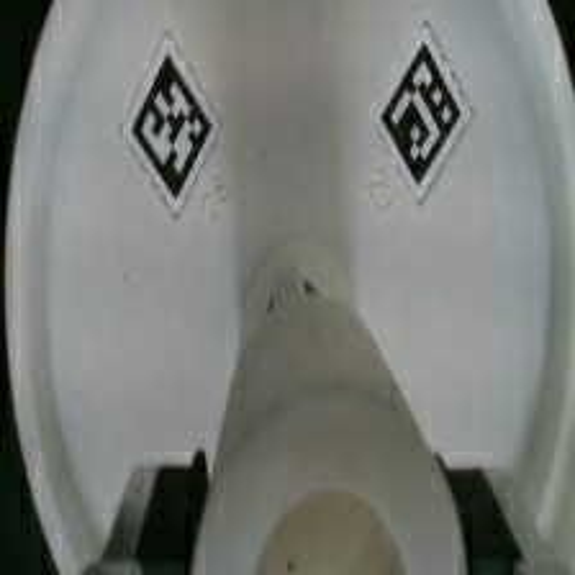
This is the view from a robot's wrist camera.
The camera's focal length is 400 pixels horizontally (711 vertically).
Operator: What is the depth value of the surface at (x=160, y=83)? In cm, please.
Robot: 13.9 centimetres
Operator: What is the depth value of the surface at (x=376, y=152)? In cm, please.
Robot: 14.4 centimetres
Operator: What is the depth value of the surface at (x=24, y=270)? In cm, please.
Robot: 13.9 centimetres
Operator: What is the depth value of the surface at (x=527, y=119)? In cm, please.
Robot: 14.1 centimetres
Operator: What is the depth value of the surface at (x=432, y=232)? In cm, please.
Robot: 14.8 centimetres
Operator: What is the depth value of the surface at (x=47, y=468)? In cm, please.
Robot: 14.8 centimetres
